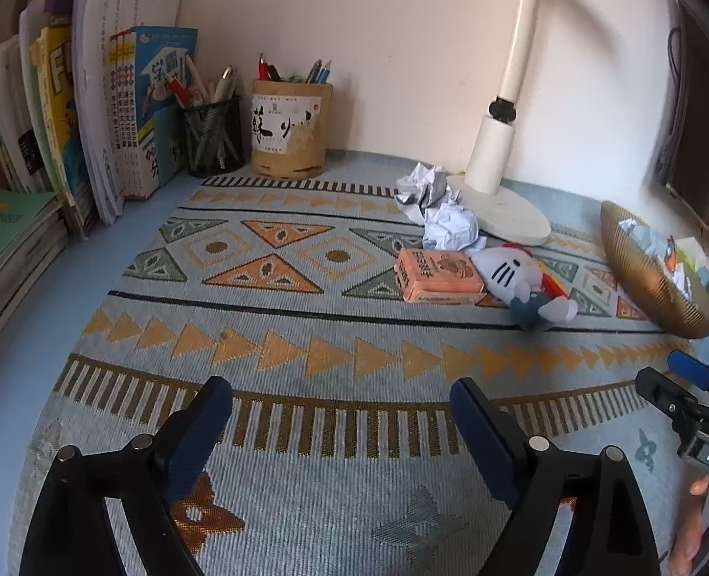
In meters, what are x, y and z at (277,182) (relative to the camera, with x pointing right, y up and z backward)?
(-0.087, 0.122, -0.322)

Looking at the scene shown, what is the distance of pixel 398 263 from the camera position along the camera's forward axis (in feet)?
0.72

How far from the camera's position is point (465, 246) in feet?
0.74

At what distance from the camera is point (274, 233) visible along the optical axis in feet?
0.80

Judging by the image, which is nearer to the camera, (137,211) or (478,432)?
(478,432)

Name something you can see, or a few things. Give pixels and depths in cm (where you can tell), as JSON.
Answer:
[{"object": "gold bowl", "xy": [644, 274]}, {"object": "woven mat", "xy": [292, 323], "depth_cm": 17.3}, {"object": "white lamp", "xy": [503, 200], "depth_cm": 34.5}, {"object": "white cat plush", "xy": [520, 284], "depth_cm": 19.0}, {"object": "orange box", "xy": [436, 276], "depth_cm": 19.9}]

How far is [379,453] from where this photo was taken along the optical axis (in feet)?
0.40

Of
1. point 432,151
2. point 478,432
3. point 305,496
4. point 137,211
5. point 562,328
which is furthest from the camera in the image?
point 432,151

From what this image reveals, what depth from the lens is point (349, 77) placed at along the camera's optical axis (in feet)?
1.06

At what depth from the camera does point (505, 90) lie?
0.884 ft

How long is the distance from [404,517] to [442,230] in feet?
0.65

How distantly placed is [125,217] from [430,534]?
362mm

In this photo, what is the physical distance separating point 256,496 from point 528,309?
19.7cm

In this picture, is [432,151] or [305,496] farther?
[432,151]

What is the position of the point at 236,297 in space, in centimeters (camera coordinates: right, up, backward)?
(-7.6, -0.6, -18.3)

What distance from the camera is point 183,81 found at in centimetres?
26.8

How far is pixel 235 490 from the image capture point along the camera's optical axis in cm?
9.9

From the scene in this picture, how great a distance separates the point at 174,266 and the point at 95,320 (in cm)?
7.4
